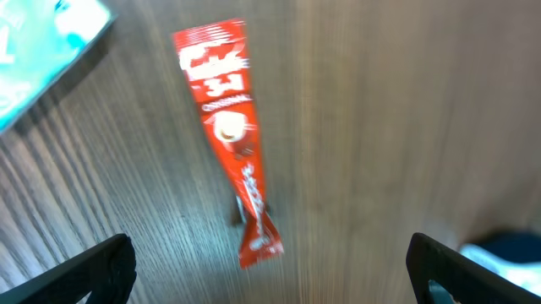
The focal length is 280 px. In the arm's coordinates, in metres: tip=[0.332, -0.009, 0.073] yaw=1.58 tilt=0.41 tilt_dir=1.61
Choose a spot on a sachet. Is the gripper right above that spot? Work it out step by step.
Sachet: pixel (232, 127)
Spot straight below the gripper: (213, 151)
Offset right in the picture ≈ 0.012 m
Offset up in the picture ≈ 0.015 m
Picture right, in the arm's axes = (cos(yaw), sin(yaw)) = (cos(1.58), sin(1.58)) = (-0.009, 1.000)
Picture up, in the arm's axes = (-sin(yaw), cos(yaw)) = (-1.000, -0.009)
Move = offset right × picture right + offset up × picture up = 0.012 × (-0.009, 1.000) + 0.015 × (-1.000, -0.009) = (-0.015, 0.012) m
New position = tip + move = (0.332, -0.009) + (-0.015, 0.012) = (0.317, 0.003) m
Distance to move = √((-0.015)² + 0.012²) = 0.019 m
Lined up (within 0.02 m)? 0.019 < 0.02, so yes
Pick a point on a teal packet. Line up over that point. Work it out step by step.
Teal packet: pixel (42, 51)
Spot straight below the gripper: (213, 151)
Offset right in the picture ≈ -0.062 m
Offset up in the picture ≈ 0.062 m
Picture right, in the arm's axes = (cos(yaw), sin(yaw)) = (cos(1.58), sin(1.58)) = (-0.009, 1.000)
Picture up, in the arm's axes = (-sin(yaw), cos(yaw)) = (-1.000, -0.009)
Move = offset right × picture right + offset up × picture up = -0.062 × (-0.009, 1.000) + 0.062 × (-1.000, -0.009) = (-0.061, -0.063) m
New position = tip + move = (0.332, -0.009) + (-0.061, -0.063) = (0.271, -0.072) m
Distance to move = √((-0.061)² + (-0.063)²) = 0.088 m
Already lined up (within 0.02 m)? 0.088 ≥ 0.02, so no
